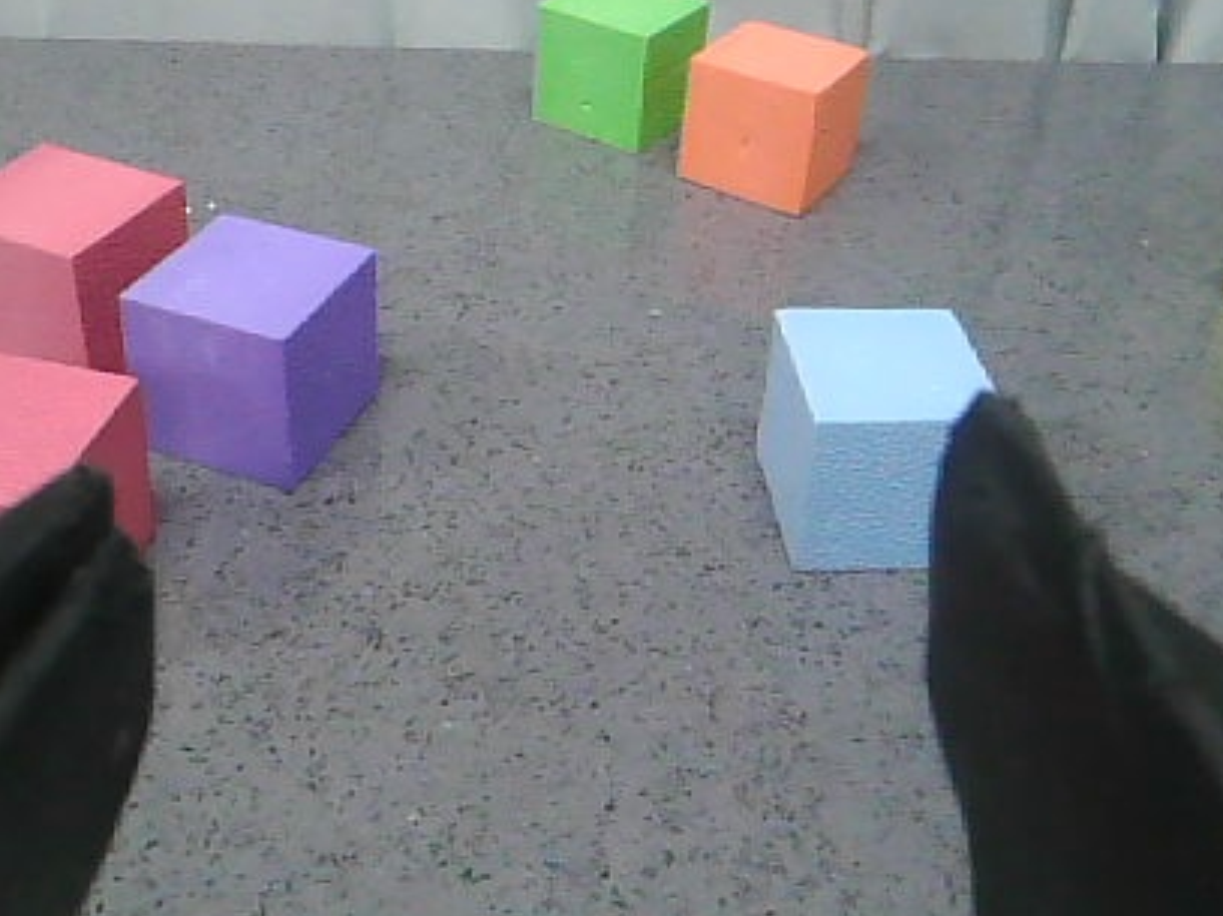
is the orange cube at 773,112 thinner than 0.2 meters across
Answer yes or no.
yes
